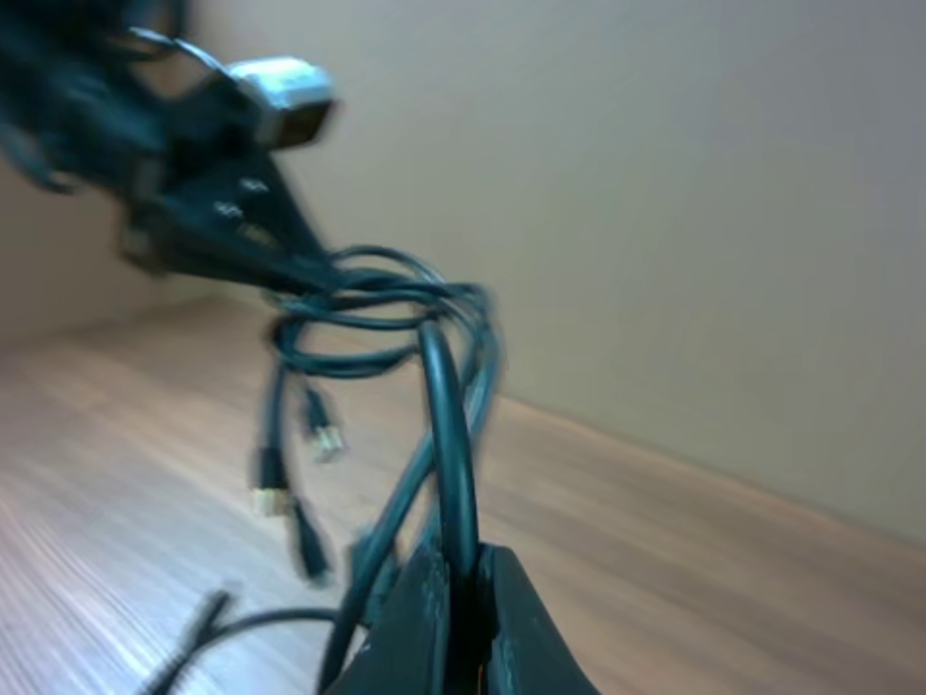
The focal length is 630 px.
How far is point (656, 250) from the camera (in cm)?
68.6
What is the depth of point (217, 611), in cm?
48.4
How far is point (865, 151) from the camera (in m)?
0.555
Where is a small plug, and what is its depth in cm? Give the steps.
Location: (271, 485)
Endpoints: (272, 446), (272, 514)
Size in the image = 514 − 446 = 68 px
True size ≈ 3.0 cm
Depth = focal length × true size ÷ size in the image = 630 × 3.0 ÷ 68 = 27.8 cm
